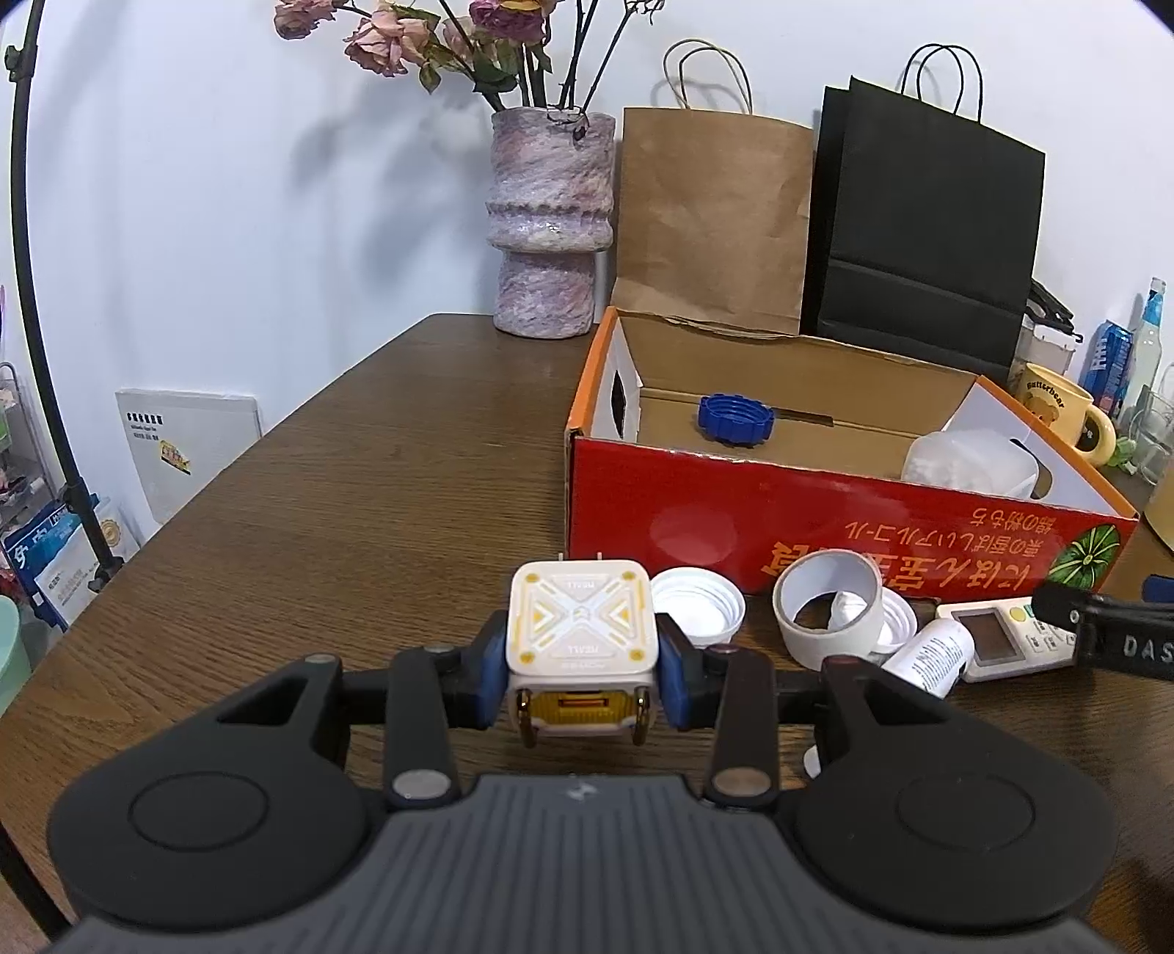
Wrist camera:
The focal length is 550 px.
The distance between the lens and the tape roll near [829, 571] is 8.2 in.
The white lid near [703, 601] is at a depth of 8.3 in.
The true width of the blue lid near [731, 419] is 2.0 in.
